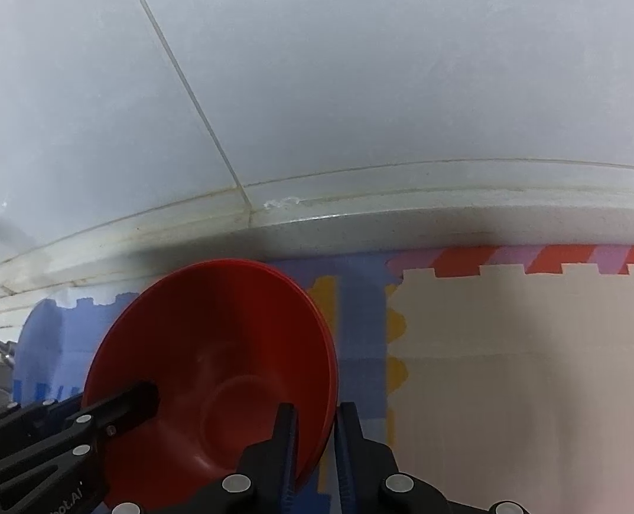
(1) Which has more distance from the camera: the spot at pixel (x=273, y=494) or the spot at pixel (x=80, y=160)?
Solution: spot at pixel (x=80, y=160)
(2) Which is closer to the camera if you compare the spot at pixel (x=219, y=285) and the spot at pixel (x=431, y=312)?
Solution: spot at pixel (x=219, y=285)
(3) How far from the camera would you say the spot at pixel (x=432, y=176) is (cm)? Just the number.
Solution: 17.7
